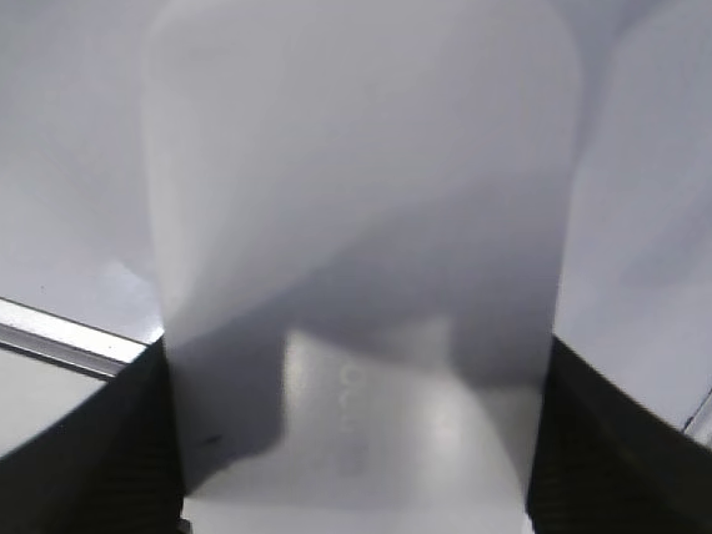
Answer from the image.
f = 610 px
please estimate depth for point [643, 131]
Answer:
That's 0.203 metres.
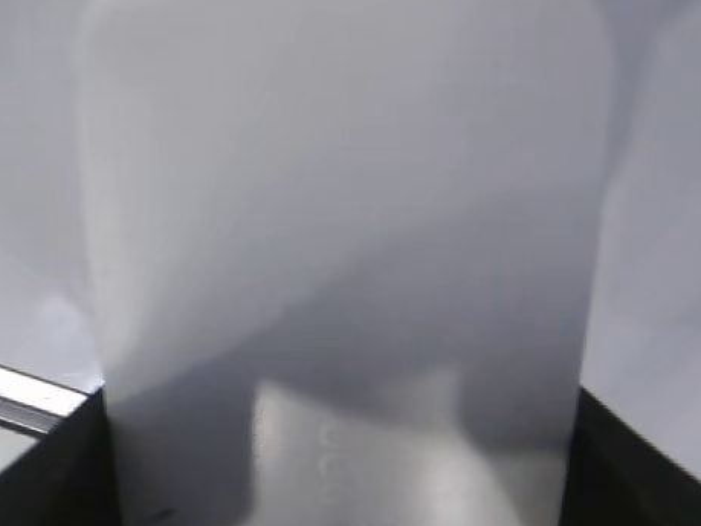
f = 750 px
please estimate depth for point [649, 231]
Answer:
That's 0.217 metres.
